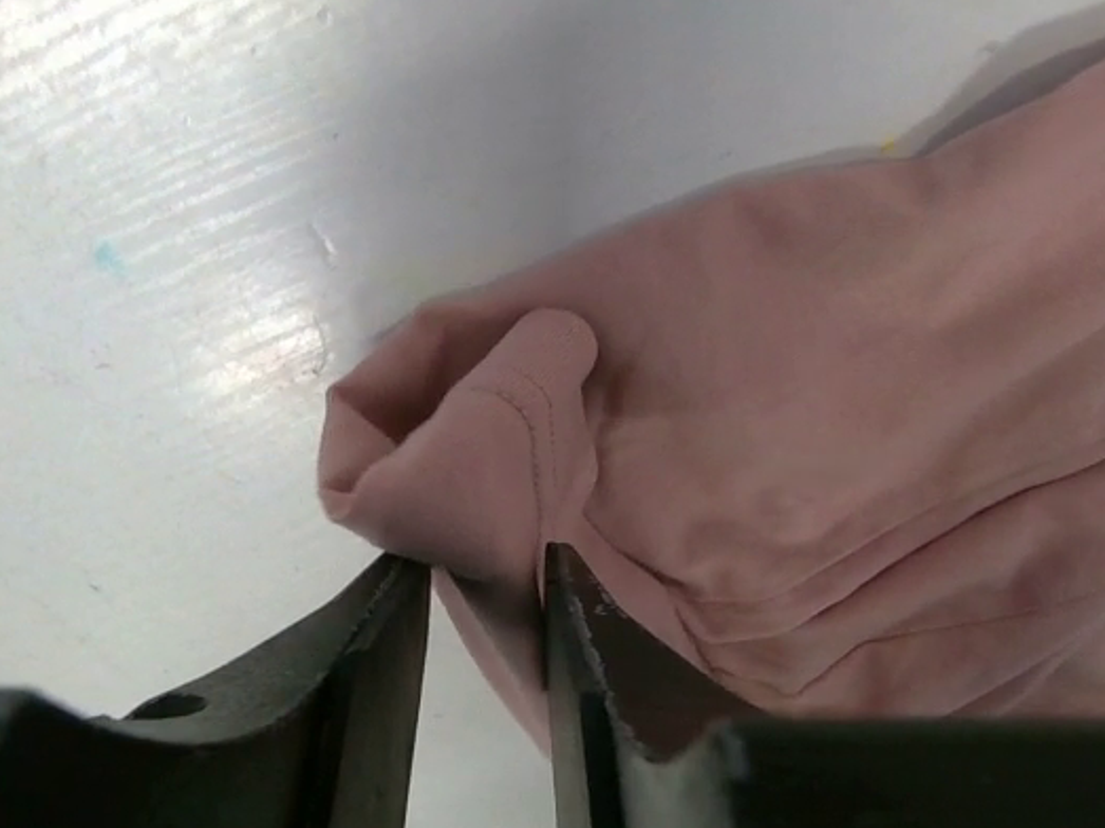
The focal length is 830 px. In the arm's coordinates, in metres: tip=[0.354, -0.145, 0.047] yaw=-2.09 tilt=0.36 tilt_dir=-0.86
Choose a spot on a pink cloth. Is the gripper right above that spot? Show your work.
Pink cloth: pixel (856, 421)
Where the gripper would land: (486, 557)
Gap right in the picture ≈ 0.083 m
Gap up in the picture ≈ 0.008 m
Picture right, in the arm's axes = (cos(yaw), sin(yaw)) = (cos(-2.09), sin(-2.09)) = (-0.496, -0.868)
Picture up, in the arm's axes = (-sin(yaw), cos(yaw)) = (0.868, -0.496)
Move = gap right * picture right + gap up * picture up = 0.083 * (-0.496, -0.868) + 0.008 * (0.868, -0.496) = (-0.034, -0.076) m
Target = tip + move = (0.354, -0.145) + (-0.034, -0.076) = (0.320, -0.221) m
Distance to move = sqrt((-0.034)^2 + (-0.076)^2) = 0.083 m
Lined up (within 0.02 m)? 0.083 >= 0.02, so no
